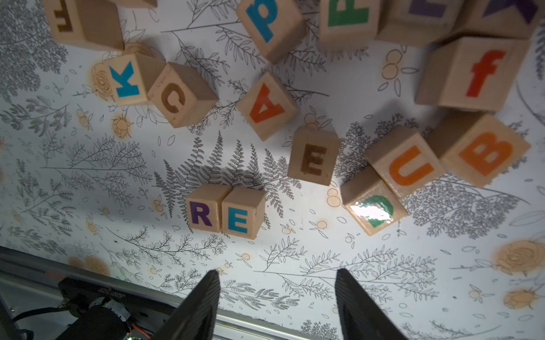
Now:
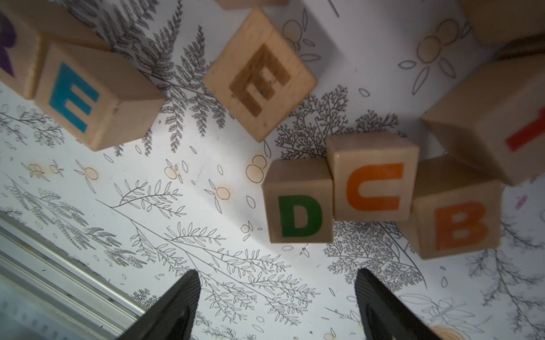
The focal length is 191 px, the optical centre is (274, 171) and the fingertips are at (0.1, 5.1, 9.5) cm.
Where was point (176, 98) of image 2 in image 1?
[270, 188]
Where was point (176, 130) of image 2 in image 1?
[278, 205]
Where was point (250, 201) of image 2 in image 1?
[341, 219]
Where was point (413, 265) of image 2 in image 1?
[498, 193]
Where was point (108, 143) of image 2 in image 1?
[256, 232]
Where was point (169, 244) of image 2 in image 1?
[306, 277]
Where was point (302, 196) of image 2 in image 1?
[370, 197]
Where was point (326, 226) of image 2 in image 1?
[398, 207]
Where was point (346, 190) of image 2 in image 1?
[393, 179]
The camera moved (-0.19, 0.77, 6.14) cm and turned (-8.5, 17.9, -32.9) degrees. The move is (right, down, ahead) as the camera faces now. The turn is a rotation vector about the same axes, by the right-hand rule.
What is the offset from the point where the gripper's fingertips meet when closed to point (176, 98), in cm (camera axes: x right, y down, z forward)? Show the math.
Match in image 1: (270, 188)
Lens distortion: small, but non-square pixels can throw off triangulation
Estimated depth: about 10.2 cm
Right of the camera: about -5.3 cm
Down from the camera: about -3.7 cm
Offset = (right, down, depth) - fingertips = (-5.3, -3.7, 10.2) - (0.1, 5.1, 9.5) = (-5.4, -8.8, 0.7) cm
Between the fingers? no
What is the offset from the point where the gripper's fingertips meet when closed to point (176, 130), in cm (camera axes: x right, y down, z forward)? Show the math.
Match in image 1: (278, 205)
Lens distortion: small
Without the rotation = (278, 205) rotated by (8.5, -17.9, 32.9) degrees = (208, 158)
Disparity in x = 208 - 176 = 32 px
Pixels from centre = 208 - 274 = -66 px
Depth = (focal length * move right - pixels from centre * move ahead) / disparity = (191 * (-0.19) - (-66) * 6.14) / 32 = (-36.29 - (-405.24)) / 32 = 368.95 / 32 = 11.5 cm
Right of the camera: about -5.9 cm
Down from the camera: about -2.3 cm
Offset = (right, down, depth) - fingertips = (-5.9, -2.3, 11.5) - (0.1, 5.1, 9.5) = (-6.0, -7.4, 2.0) cm
Between the fingers? no
